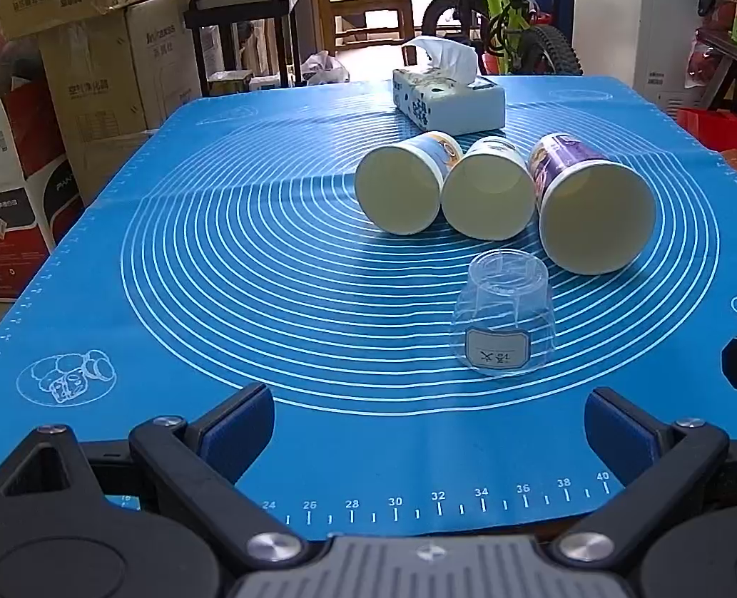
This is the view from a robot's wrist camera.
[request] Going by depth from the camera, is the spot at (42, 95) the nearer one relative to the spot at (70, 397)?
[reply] nope
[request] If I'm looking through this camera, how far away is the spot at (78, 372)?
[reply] 30.9 centimeters
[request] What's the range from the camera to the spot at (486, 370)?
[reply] 28.3 centimeters
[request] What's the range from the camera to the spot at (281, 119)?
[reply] 63.4 centimeters
